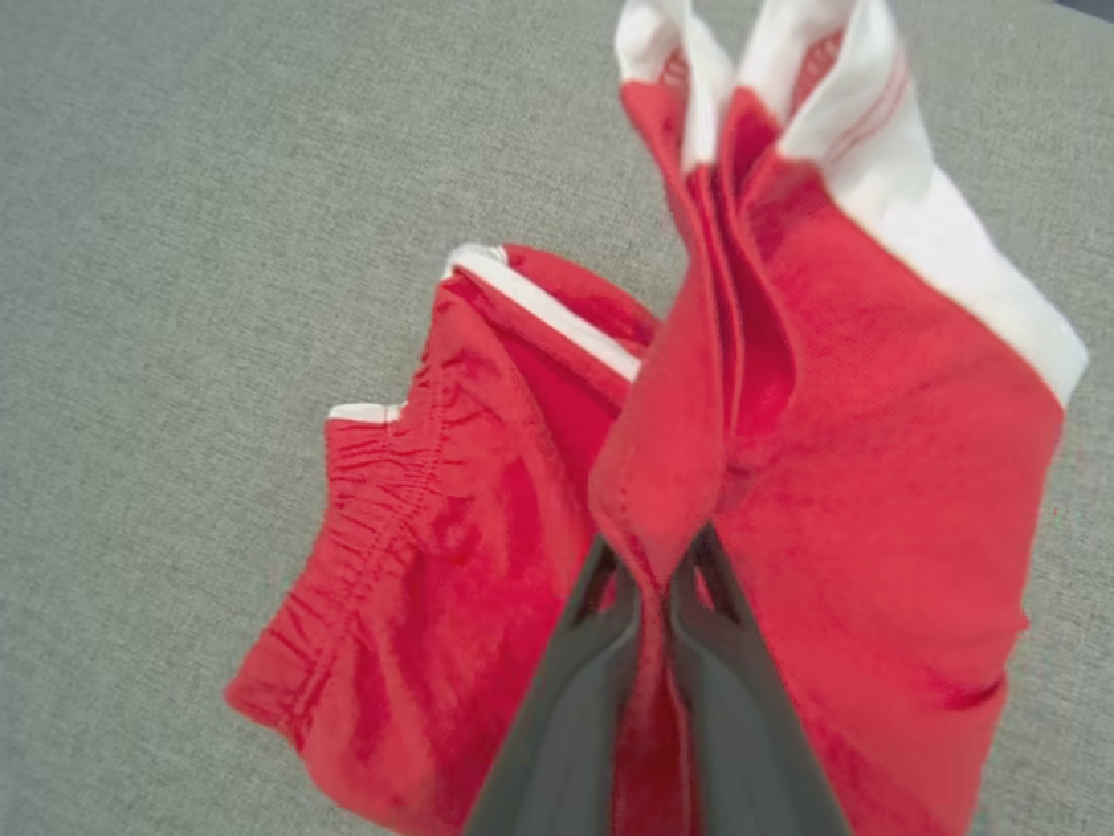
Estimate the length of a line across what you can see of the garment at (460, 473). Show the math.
True size ~ 14.0 cm
Opposite edges: (331, 798), (549, 253)
Size in pixels = sqrt((549 - 331)**2 + (798 - 253)**2) = 587 px
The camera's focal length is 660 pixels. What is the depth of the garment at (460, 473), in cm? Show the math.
Depth = focal length * true size / size in pixels = 660 * 14.0 / 587 = 15.7 cm
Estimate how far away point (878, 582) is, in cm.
14.4
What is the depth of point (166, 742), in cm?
18.3
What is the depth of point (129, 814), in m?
0.18
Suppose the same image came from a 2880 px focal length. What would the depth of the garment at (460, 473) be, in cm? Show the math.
Depth = focal length * true size / size in pixels = 2880 * 14.0 / 587 = 68.7 cm
